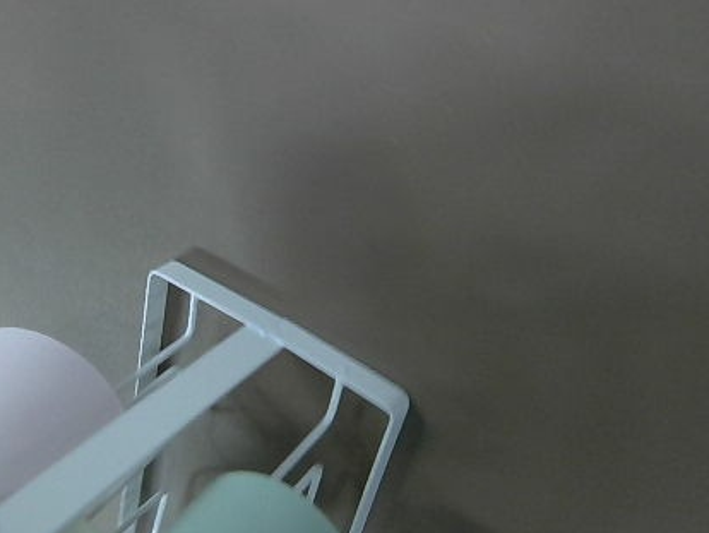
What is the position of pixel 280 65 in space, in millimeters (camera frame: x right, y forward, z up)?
(-29, 302, 77)

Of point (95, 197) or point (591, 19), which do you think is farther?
point (95, 197)

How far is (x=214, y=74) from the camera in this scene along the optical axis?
319 millimetres

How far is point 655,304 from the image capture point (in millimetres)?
265

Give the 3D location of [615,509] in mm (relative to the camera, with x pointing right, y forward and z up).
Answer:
(95, 300, -88)

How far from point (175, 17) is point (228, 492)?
0.187 meters

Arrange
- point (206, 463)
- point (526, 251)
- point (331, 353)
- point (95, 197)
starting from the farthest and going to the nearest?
point (206, 463) > point (95, 197) > point (331, 353) > point (526, 251)

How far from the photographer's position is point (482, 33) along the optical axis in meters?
0.260

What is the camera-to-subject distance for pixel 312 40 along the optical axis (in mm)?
292

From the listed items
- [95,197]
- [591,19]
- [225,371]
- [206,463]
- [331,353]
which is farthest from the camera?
[206,463]

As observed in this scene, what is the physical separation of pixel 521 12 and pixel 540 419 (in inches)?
5.76

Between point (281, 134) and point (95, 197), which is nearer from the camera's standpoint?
point (281, 134)

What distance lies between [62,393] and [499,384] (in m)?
0.161

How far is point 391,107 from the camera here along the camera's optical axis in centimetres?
28.6

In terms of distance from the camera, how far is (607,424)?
0.289 meters

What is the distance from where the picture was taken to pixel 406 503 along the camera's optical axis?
0.350 m

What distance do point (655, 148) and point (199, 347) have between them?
0.225 metres

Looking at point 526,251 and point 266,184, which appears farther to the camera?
point 266,184

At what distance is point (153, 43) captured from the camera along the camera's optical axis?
1.082ft

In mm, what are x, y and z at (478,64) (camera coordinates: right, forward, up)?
(41, 264, 67)

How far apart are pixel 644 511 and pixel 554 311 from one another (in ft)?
0.262

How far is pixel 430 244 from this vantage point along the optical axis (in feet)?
0.977

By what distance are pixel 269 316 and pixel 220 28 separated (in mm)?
123
